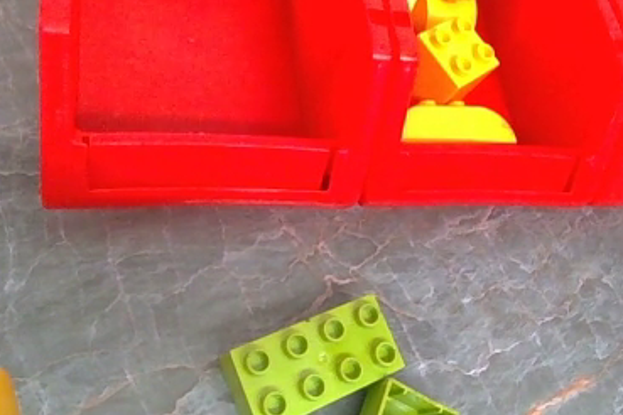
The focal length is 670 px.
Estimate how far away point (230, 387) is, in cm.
24.8
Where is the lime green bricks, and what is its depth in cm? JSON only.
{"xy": [314, 361], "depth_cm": 24.8}
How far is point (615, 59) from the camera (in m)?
0.293
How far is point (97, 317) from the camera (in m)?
0.245
